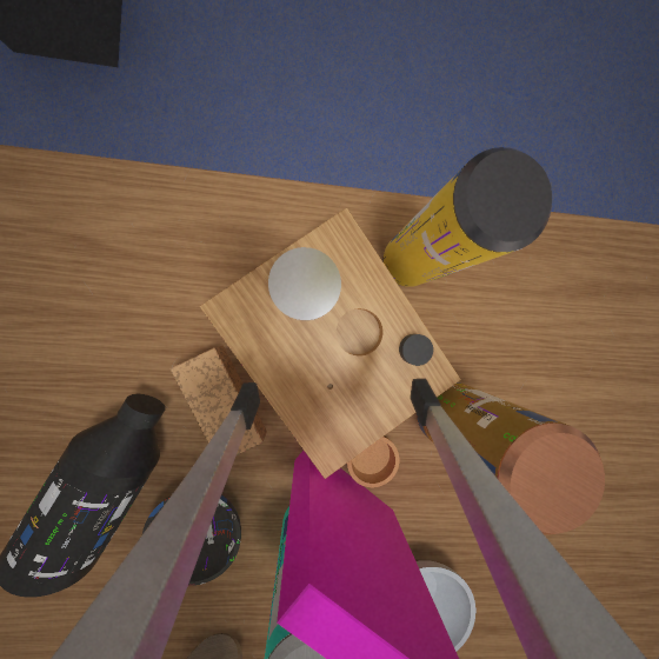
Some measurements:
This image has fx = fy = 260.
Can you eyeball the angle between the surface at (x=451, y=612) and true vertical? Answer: 43 degrees
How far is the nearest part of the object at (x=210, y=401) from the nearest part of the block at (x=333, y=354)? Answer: 17 millimeters
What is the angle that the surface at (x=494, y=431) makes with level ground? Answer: 90 degrees
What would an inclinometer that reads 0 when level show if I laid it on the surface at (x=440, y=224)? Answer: 90 degrees
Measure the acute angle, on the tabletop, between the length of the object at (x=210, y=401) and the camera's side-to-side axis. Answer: 64 degrees
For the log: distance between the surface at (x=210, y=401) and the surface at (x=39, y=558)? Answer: 146 millimeters
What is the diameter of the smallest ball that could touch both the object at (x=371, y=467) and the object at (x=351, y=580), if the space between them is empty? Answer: 4 millimeters
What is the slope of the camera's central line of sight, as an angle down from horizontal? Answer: 85 degrees
